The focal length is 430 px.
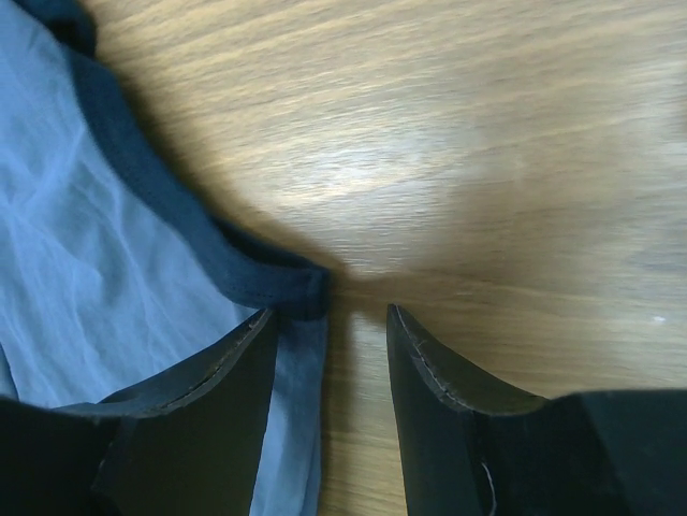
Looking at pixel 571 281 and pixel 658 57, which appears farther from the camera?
pixel 571 281

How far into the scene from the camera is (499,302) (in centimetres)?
13.3

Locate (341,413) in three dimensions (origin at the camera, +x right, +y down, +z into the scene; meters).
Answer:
(-0.002, 0.063, 0.174)

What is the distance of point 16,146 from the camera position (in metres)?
0.179

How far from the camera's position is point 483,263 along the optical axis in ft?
0.433

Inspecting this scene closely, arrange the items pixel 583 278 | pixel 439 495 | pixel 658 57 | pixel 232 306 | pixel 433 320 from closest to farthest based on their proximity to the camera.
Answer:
pixel 439 495 → pixel 658 57 → pixel 583 278 → pixel 433 320 → pixel 232 306

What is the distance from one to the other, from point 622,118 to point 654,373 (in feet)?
0.233

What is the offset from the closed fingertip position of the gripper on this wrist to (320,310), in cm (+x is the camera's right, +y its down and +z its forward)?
(-0.4, -0.2, 0.5)

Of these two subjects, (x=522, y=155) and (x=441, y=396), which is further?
(x=522, y=155)

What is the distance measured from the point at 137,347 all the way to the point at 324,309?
4.28 inches

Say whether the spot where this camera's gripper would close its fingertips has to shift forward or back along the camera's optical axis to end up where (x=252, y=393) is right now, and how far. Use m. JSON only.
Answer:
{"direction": "back", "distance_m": 0.038}

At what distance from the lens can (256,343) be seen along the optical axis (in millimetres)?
116

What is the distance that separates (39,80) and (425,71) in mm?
144

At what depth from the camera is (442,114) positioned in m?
0.125

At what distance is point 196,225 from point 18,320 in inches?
6.49

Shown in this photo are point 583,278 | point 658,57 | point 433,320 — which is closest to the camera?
point 658,57

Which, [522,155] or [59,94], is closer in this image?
[522,155]

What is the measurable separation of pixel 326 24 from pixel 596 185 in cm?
9.4

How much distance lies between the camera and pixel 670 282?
11.1 centimetres

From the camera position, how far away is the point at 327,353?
16.9 cm

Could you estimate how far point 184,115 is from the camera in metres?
0.170

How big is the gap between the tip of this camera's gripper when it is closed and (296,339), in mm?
19

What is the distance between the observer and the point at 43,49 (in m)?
0.153

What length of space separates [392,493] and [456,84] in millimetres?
156

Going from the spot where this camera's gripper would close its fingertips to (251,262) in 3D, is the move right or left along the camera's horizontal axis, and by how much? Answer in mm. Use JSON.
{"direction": "left", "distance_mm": 30}

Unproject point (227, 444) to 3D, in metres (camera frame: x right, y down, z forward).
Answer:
(-0.025, 0.039, 0.089)

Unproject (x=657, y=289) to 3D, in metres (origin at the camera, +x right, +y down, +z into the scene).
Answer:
(0.084, 0.008, 0.113)
